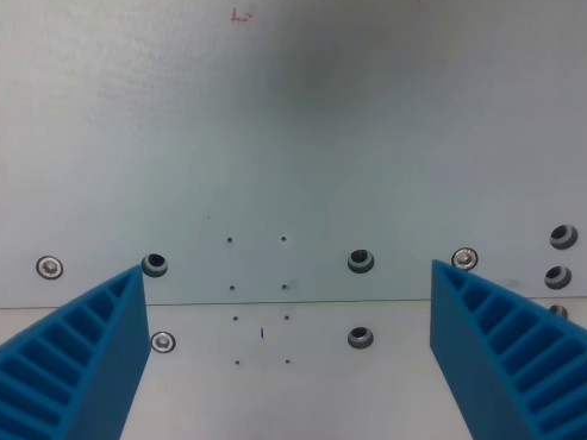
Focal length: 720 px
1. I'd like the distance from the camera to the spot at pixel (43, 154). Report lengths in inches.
It's 22.1 inches away.
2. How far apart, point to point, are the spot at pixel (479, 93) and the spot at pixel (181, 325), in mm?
I'd say 317 millimeters.
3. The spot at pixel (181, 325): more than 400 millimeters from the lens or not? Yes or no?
Yes
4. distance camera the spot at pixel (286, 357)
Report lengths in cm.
I'd estimate 65.4 centimeters.
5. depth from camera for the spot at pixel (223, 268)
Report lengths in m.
That's 0.610 meters.
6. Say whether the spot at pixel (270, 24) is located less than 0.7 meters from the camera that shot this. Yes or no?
Yes
